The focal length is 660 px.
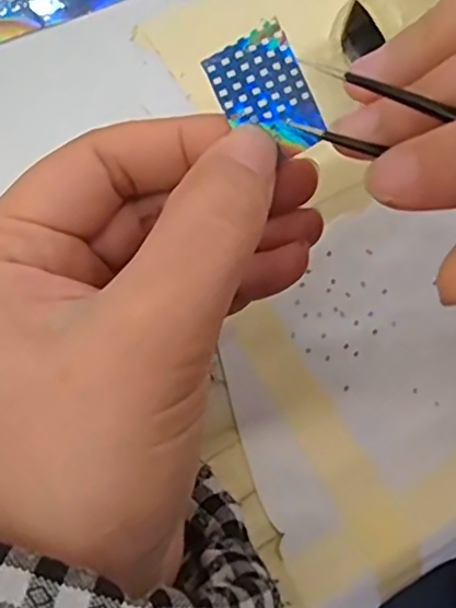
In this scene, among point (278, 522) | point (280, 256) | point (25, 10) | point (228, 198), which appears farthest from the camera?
point (25, 10)

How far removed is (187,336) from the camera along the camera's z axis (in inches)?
4.71

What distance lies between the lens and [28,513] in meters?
0.12

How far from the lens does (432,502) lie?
204 millimetres

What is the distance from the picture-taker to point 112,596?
0.353 feet

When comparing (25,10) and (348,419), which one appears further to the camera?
(25,10)

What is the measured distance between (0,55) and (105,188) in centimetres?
11.1

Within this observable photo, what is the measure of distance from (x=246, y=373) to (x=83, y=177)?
8.8cm

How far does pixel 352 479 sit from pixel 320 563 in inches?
0.98

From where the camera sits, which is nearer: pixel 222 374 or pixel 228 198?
pixel 228 198

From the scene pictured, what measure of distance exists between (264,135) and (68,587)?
0.10 metres

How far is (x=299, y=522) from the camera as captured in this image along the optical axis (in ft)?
0.65

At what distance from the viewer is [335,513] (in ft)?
0.66

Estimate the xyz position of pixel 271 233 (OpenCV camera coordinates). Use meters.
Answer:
(0.011, -0.018, 0.162)

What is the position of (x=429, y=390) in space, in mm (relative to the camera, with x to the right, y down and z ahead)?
(62, 27, 212)

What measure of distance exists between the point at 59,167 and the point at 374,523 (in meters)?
0.14

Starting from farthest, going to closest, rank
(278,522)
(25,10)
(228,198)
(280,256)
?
1. (25,10)
2. (278,522)
3. (280,256)
4. (228,198)

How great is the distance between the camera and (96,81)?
0.23 meters

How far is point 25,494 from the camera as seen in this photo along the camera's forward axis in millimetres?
119

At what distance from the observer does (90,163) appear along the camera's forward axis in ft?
0.49

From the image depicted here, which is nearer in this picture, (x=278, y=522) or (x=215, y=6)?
(x=278, y=522)

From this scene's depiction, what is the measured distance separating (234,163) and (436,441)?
0.12 m

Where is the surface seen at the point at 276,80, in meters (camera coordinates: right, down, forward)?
(0.011, -0.051, 0.147)
